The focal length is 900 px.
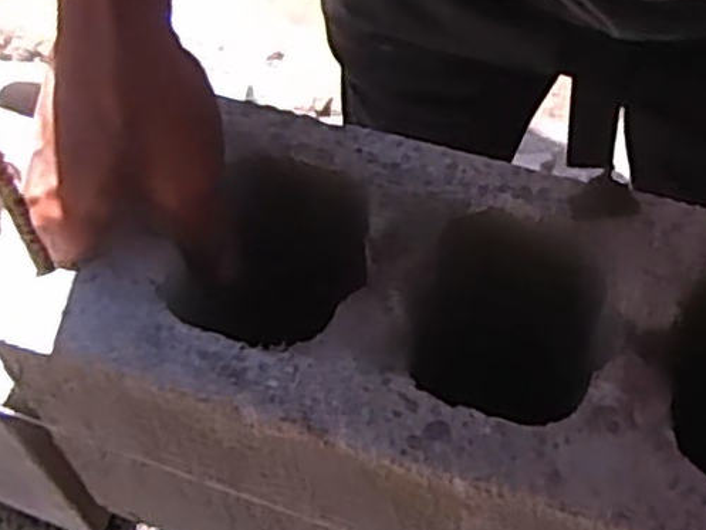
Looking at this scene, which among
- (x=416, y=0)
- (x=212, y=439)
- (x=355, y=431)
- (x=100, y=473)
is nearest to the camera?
(x=355, y=431)

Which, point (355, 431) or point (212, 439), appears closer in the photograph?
point (355, 431)

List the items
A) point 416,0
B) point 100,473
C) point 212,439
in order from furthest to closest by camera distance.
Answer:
1. point 416,0
2. point 100,473
3. point 212,439

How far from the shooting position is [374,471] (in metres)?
0.334

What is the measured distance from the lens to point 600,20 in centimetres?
48.7

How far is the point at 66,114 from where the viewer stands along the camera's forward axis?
0.358 m

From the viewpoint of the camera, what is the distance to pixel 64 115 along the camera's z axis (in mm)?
358

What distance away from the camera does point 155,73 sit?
35.7 cm

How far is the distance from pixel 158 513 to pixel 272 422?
7.07 inches

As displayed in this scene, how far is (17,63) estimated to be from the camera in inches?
60.66

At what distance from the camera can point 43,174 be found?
0.368 metres

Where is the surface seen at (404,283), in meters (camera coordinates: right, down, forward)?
(0.021, 0.007, 0.371)

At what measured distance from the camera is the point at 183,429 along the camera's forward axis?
373 millimetres

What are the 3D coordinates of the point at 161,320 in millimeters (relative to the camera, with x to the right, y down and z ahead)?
(-76, 22, 366)

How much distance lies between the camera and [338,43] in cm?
62.5

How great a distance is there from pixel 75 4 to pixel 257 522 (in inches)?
9.69

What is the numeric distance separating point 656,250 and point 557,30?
19.0 cm

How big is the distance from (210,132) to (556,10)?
0.778ft

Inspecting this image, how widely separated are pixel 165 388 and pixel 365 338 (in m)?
0.078

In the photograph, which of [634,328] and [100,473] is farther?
[100,473]

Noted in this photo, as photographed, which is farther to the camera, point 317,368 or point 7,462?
point 7,462

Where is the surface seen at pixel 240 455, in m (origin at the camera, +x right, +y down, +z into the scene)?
(-0.045, 0.077, 0.374)

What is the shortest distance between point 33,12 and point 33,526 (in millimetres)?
1216
